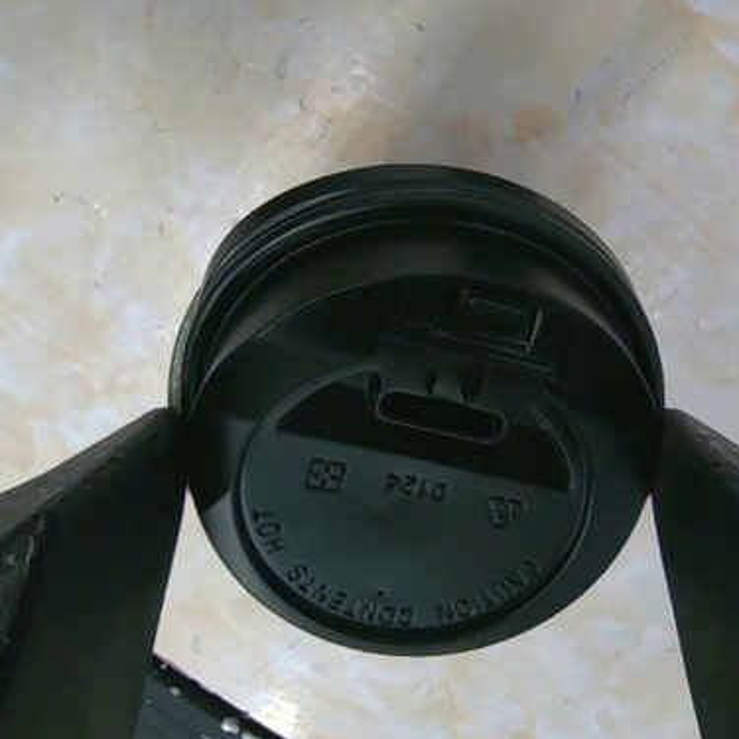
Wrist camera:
The real-world width of the black lid is close to 7.8cm.
The camera sees the black lid at a depth of 12.9cm.
